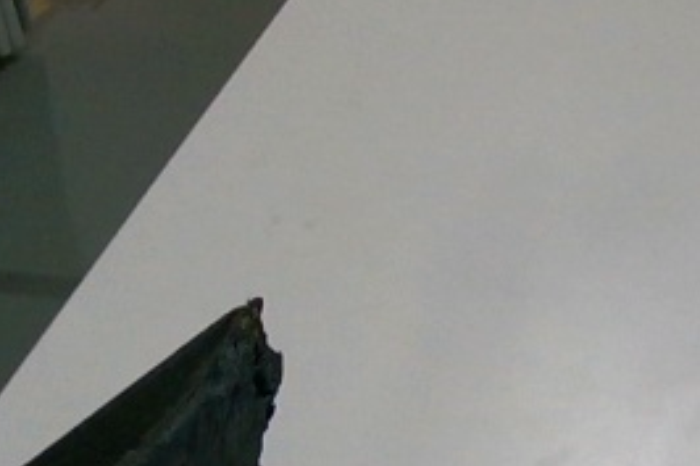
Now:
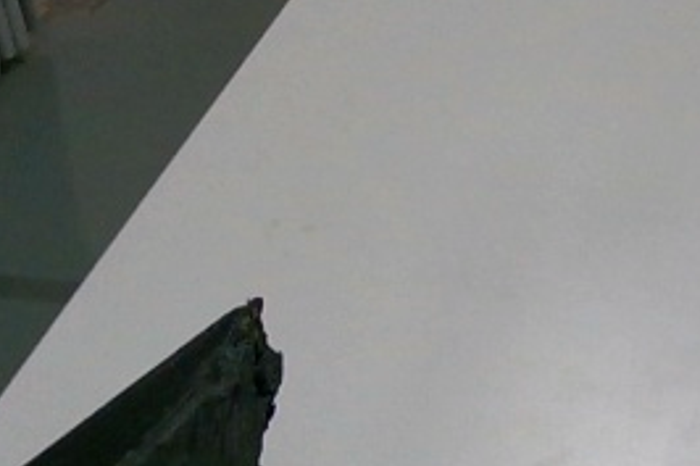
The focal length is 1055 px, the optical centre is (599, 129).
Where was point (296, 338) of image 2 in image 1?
[296, 336]
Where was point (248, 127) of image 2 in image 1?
[249, 123]
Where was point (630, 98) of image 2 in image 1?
[632, 94]
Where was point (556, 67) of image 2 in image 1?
[558, 63]
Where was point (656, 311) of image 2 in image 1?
[658, 309]
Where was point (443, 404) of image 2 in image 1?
[444, 401]
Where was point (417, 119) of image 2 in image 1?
[418, 115]
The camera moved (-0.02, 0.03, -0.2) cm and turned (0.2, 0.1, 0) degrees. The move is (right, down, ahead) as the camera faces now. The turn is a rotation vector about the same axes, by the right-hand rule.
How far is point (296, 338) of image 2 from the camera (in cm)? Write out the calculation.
Same point in image 1: (296, 336)
Lens distortion: small
With the camera's turn undone = (296, 336) rotated by (-0.2, -0.1, 0) degrees = (294, 340)
Parallax in x = 294 - 296 = -2 px, too small to triangulate
Depth ≈ 39.5 cm
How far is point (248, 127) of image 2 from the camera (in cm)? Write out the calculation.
Same point in image 1: (249, 123)
Lens distortion: small
With the camera's turn undone = (249, 123) rotated by (-0.2, -0.1, 0) degrees = (247, 127)
Parallax in x = 247 - 248 = -1 px, too small to triangulate
Depth ≈ 52.3 cm
